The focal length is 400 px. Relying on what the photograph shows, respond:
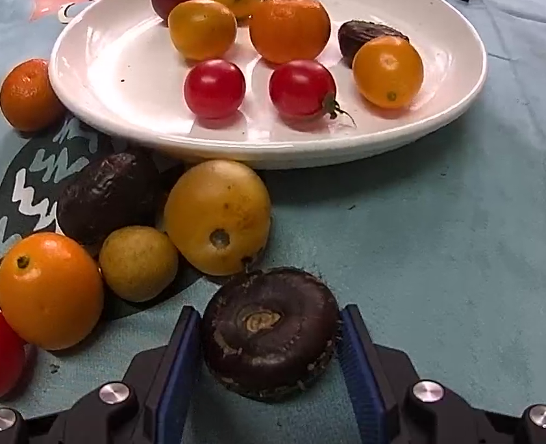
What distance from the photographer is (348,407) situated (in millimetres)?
110

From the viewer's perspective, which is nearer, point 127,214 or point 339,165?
point 127,214

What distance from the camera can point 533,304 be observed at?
0.415ft

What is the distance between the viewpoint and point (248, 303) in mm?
115

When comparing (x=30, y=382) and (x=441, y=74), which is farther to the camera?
(x=441, y=74)

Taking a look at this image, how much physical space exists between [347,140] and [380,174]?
4.3 cm

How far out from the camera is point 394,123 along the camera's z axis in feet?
0.587

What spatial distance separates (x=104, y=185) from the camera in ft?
0.421

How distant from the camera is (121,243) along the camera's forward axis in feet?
0.411

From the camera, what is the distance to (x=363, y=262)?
0.468ft

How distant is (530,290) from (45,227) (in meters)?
0.202

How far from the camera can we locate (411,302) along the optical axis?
0.132 metres

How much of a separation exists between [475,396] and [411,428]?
55mm

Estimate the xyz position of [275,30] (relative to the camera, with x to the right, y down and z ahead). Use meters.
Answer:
(0.001, -0.103, 0.197)

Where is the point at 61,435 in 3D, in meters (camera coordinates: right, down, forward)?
(-0.045, 0.045, 0.067)

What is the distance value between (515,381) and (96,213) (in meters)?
0.155

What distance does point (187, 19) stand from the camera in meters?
0.200

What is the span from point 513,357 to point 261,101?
0.161m

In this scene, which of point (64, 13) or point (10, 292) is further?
point (64, 13)

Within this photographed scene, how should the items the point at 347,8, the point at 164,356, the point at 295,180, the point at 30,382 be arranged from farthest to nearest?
the point at 347,8, the point at 295,180, the point at 30,382, the point at 164,356

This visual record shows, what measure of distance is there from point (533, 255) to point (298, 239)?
0.326ft

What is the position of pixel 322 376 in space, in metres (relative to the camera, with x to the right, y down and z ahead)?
(0.015, 0.048, 0.117)

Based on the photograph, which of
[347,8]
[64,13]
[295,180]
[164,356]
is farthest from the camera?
[64,13]
